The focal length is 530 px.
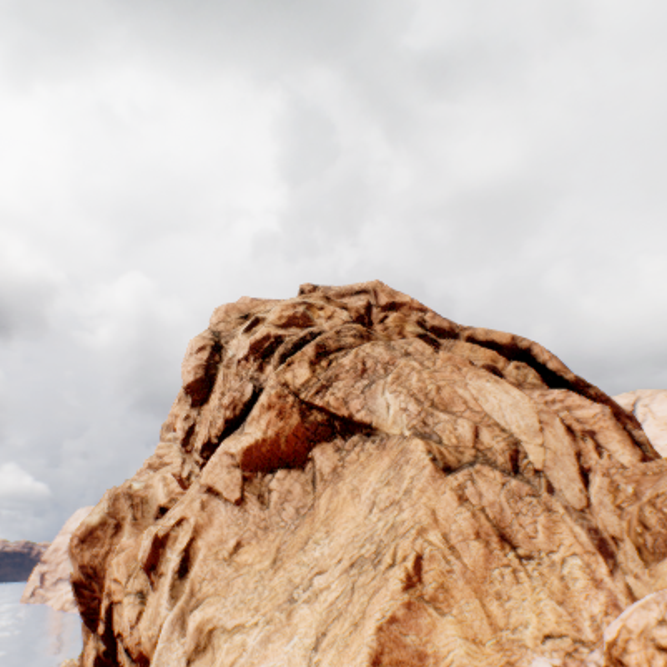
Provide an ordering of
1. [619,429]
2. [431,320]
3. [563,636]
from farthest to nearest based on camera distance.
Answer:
[431,320] → [619,429] → [563,636]

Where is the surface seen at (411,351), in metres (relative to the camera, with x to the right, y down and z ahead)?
(3.96, 1.11, 28.90)

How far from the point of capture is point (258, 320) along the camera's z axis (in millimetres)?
29497

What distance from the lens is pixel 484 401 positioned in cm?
2681

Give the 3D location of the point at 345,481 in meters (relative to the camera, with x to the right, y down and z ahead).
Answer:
(0.35, 6.47, 23.25)

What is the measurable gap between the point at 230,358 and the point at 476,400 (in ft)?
41.5

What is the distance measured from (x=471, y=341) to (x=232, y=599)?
22402 mm

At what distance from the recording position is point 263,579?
20.2 meters

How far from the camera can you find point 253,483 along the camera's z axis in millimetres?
23950

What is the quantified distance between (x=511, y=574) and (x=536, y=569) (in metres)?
1.05

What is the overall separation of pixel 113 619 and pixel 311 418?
1390 centimetres

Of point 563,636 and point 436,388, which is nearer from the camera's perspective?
point 563,636

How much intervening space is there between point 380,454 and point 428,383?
489 centimetres

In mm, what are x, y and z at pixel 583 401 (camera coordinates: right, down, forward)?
(13469, 3874, 31095)

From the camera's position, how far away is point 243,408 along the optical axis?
86.6ft

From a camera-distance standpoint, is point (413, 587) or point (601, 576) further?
point (601, 576)

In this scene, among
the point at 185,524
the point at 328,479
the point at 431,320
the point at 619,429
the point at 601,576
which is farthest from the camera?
the point at 431,320

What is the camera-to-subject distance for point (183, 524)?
22357 millimetres

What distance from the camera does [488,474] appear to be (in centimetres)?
2259

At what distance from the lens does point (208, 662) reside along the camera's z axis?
18118mm

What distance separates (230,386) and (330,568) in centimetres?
1119

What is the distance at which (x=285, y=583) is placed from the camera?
1972 cm

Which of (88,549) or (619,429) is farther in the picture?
(88,549)
